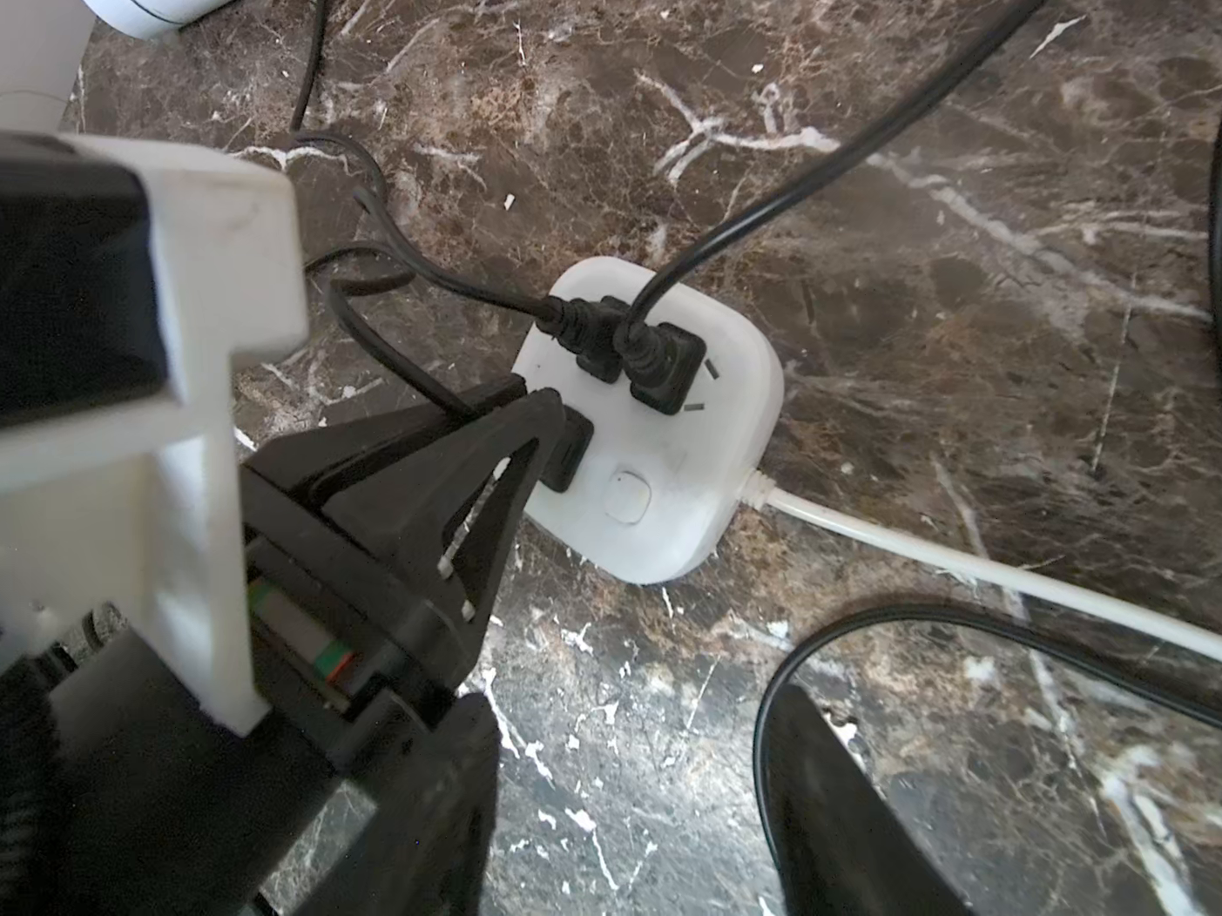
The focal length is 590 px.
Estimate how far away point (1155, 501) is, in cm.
17.0
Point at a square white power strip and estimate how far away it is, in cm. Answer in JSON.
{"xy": [645, 508], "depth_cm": 20.2}
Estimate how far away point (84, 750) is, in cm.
10.3
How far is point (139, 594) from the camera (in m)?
0.102
